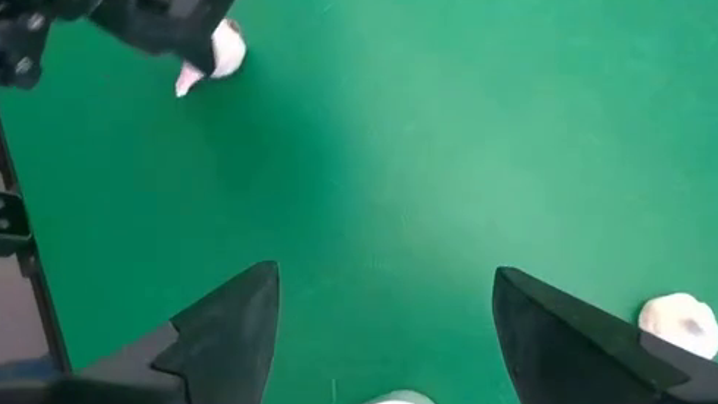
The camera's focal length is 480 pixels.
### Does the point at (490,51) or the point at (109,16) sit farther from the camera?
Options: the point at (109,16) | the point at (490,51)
the point at (490,51)

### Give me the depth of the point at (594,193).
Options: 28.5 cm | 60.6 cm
28.5 cm

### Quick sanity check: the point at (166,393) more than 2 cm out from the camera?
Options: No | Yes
Yes

